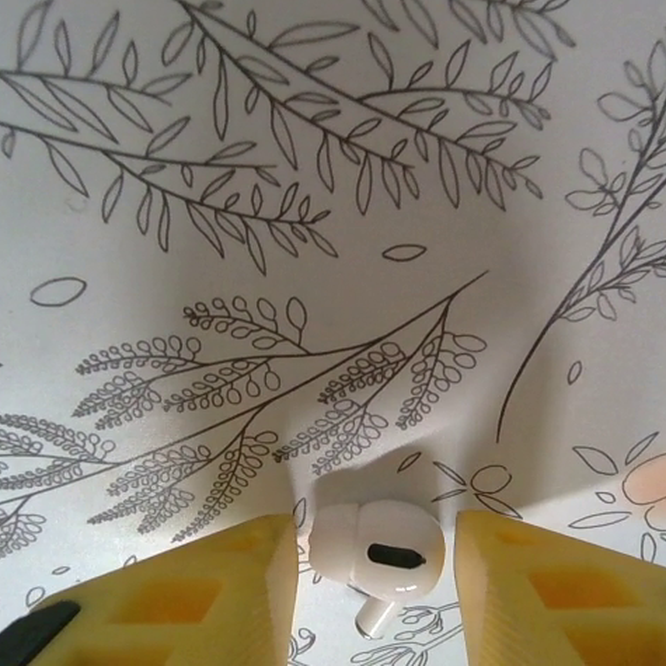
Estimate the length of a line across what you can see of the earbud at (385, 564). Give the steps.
Real size ~ 2.1 cm
Edge pixels: (331, 506), (417, 597)
Size in pixels = sqrt((417 - 331)**2 + (597 - 506)**2) = 125 px
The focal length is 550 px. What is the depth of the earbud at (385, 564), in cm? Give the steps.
Depth = focal length * real size / size in pixels = 550 * 2.1 / 125 = 9.2 cm
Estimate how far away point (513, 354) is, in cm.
8.3
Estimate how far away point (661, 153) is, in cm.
7.1
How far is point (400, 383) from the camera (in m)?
0.08
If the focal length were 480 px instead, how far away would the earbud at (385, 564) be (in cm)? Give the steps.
Depth = focal length * real size / size in pixels = 480 * 2.1 / 125 = 8.1 cm
